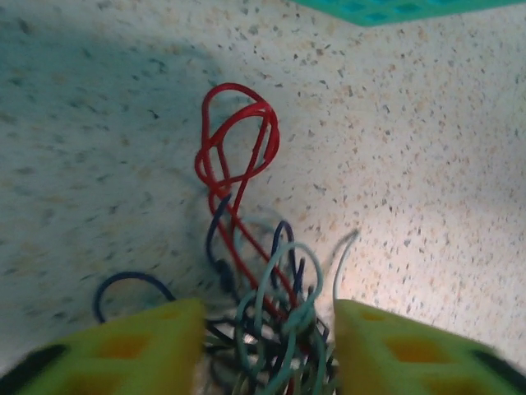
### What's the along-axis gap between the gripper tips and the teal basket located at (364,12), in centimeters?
6.5 centimeters

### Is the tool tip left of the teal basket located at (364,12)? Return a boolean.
true

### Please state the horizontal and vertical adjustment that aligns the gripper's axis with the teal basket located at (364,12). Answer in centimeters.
3.4 centimeters right / 8.0 centimeters up

